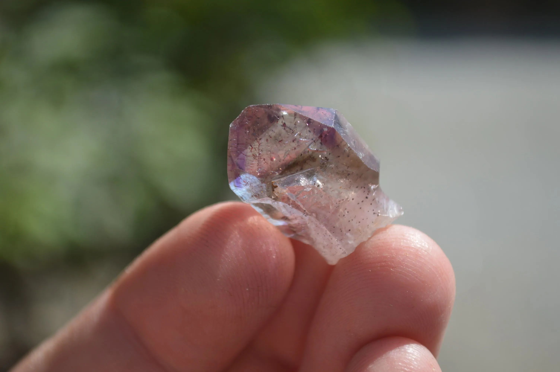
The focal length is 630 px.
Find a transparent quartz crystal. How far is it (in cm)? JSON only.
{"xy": [308, 176], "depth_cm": 7.9}
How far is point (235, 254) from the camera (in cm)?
7.8
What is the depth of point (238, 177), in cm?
8.0
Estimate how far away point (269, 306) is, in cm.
8.0
